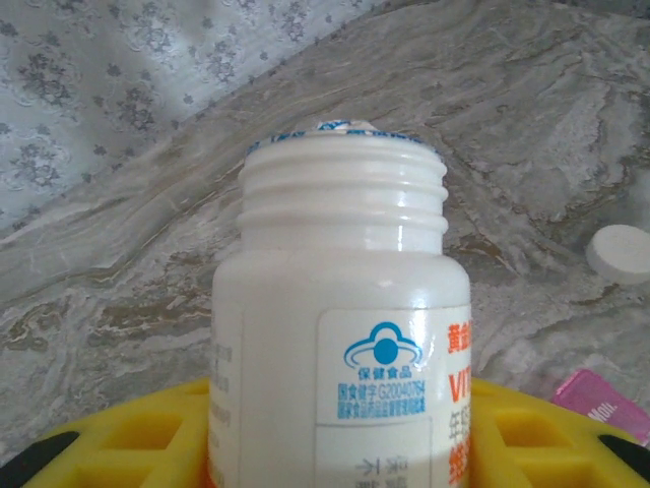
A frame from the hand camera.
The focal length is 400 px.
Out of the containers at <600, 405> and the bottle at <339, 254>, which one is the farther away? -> The containers
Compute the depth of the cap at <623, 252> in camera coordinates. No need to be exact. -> 0.26 metres
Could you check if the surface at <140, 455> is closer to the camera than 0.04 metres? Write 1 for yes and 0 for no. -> 0
